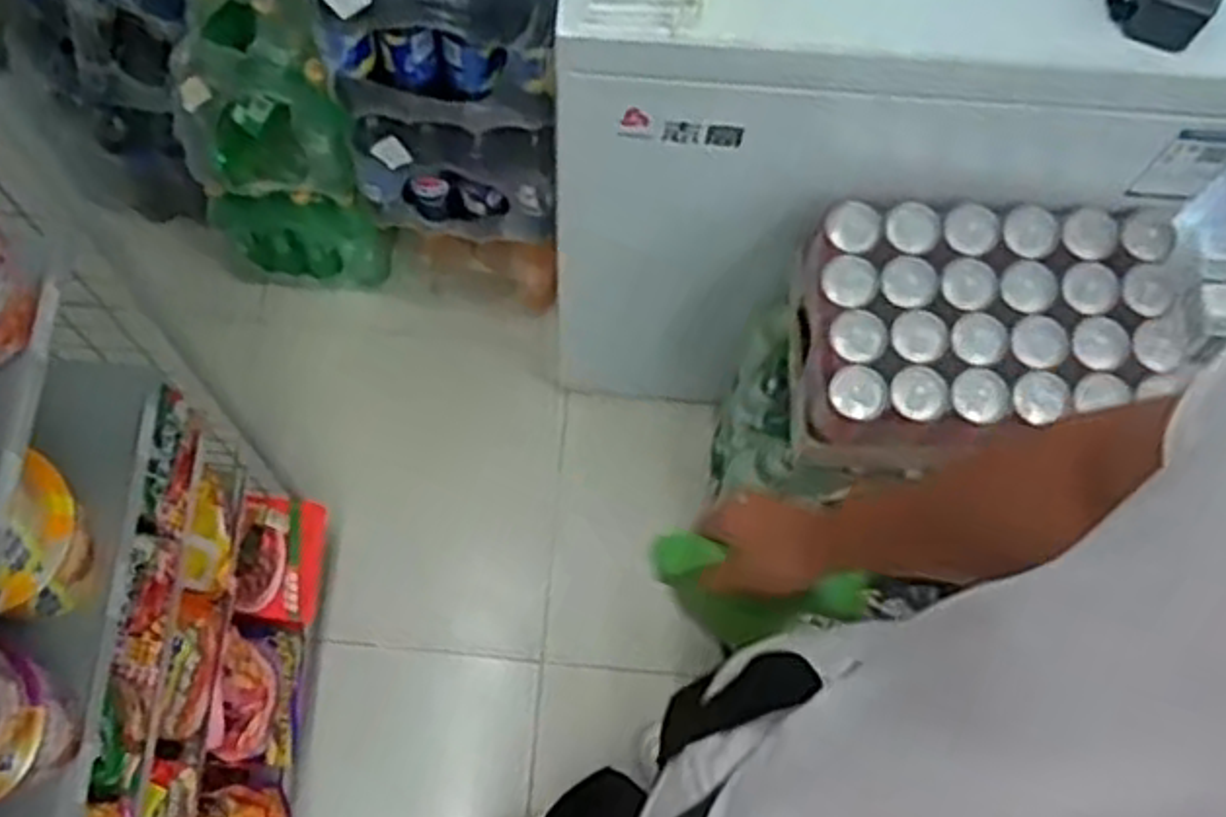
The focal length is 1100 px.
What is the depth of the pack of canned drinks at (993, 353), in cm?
111.1
